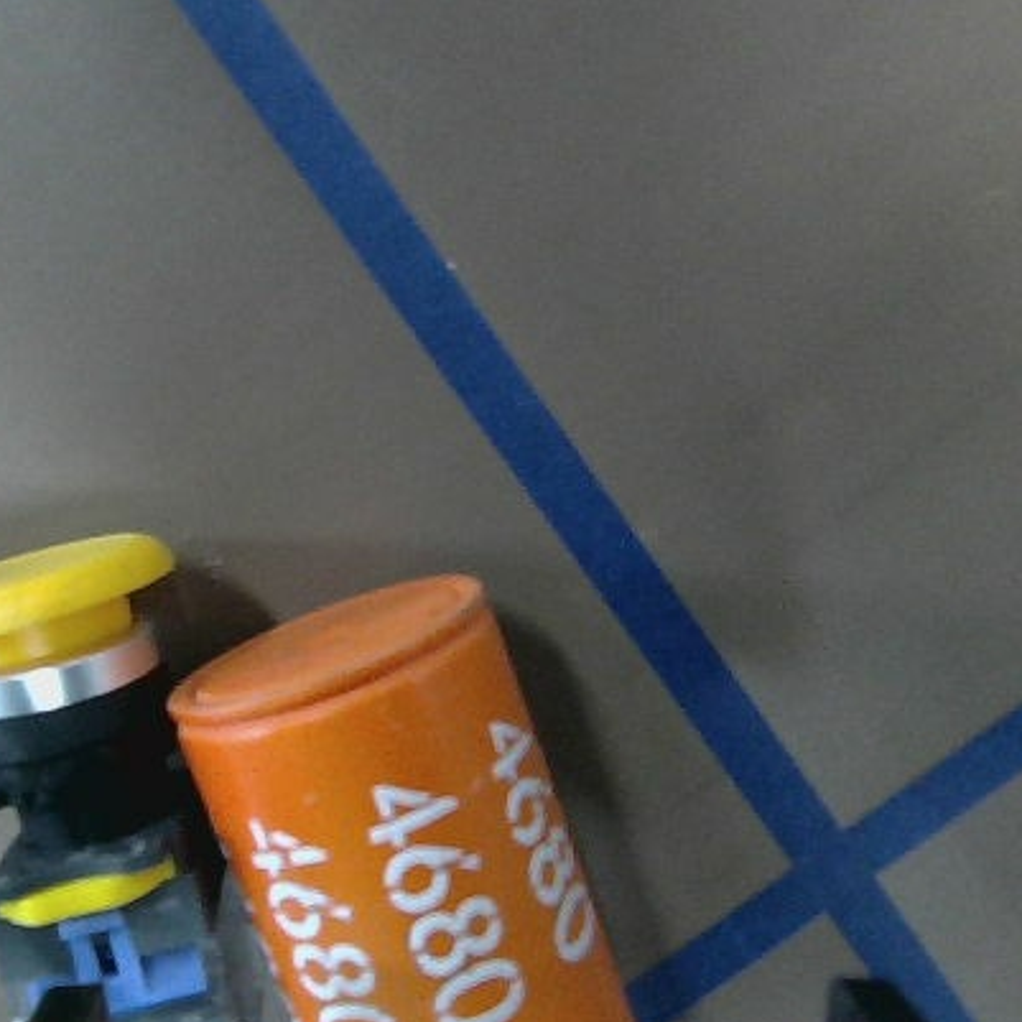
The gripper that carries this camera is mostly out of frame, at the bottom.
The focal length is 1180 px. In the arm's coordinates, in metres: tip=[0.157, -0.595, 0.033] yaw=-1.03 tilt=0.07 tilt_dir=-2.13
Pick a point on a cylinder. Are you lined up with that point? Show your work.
Cylinder: pixel (360, 745)
Spot straight below the gripper: (472, 996)
Offset right in the picture ≈ -0.015 m
Offset up in the picture ≈ 0.038 m
Picture right, in the arm's axes = (cos(yaw), sin(yaw)) = (cos(-1.03), sin(-1.03)) = (0.515, -0.857)
Picture up, in the arm's axes = (-sin(yaw), cos(yaw)) = (0.857, 0.515)
Move = offset right × picture right + offset up × picture up = -0.015 × (0.515, -0.857) + 0.038 × (0.857, 0.515) = (0.025, 0.032) m
Goal = tip + move = (0.157, -0.595) + (0.025, 0.032) = (0.182, -0.563) m
Distance to move = √(0.025² + 0.032²) = 0.041 m
Lined up (within 0.02 m)? 0.041 ≥ 0.02, so no
